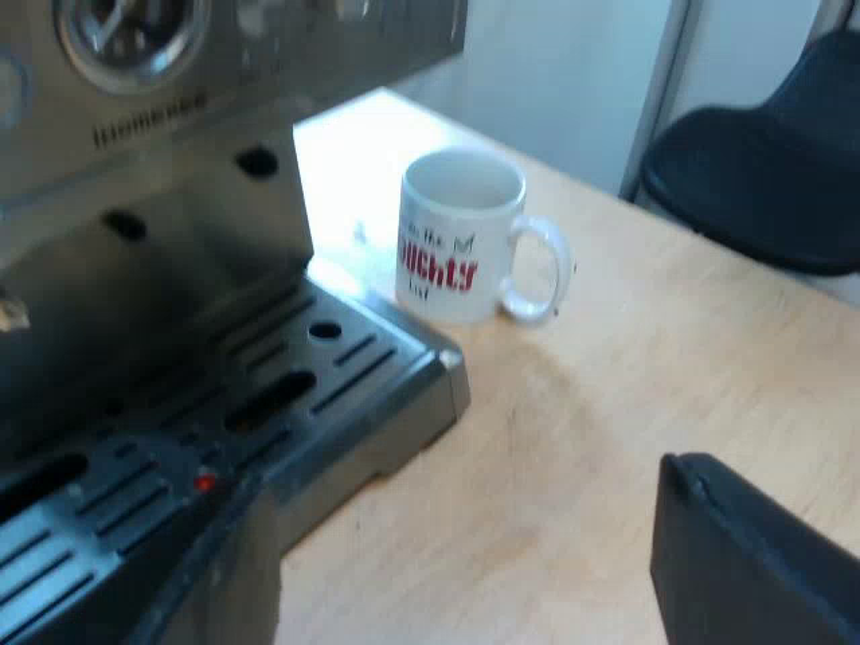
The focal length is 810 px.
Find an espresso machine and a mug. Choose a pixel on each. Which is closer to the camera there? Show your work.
Espresso machine: pixel (175, 336), depth ≈ 44.2 cm
Mug: pixel (464, 235), depth ≈ 49.9 cm
Compare the depths: 44.2 < 49.9
Answer: espresso machine
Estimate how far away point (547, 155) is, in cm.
149.2
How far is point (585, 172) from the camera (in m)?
1.466
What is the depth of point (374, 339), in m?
0.455
